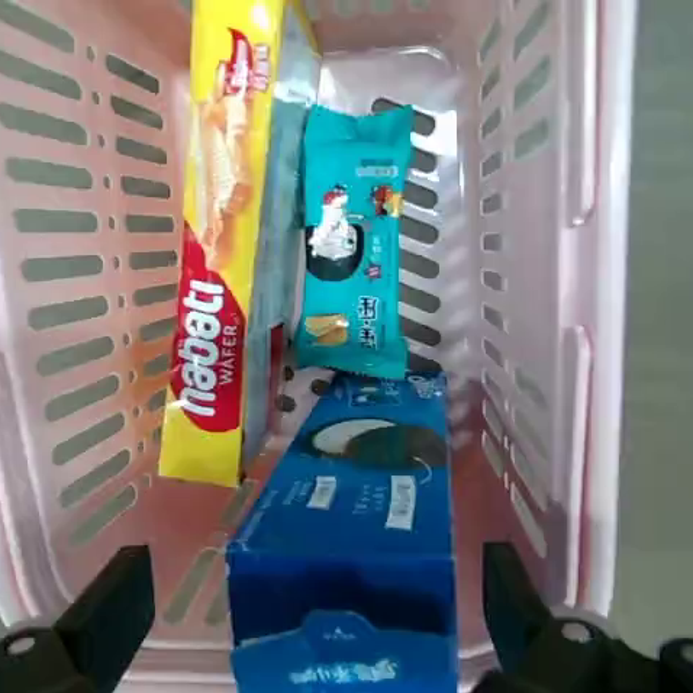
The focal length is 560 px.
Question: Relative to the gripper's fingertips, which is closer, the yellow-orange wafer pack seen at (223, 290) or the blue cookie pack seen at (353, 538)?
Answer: the blue cookie pack

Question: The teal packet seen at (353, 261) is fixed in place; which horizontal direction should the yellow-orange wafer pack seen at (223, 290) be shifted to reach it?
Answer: right

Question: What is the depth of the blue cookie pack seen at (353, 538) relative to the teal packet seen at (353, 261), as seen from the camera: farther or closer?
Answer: closer

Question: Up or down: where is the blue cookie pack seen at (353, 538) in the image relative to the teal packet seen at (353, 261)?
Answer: down

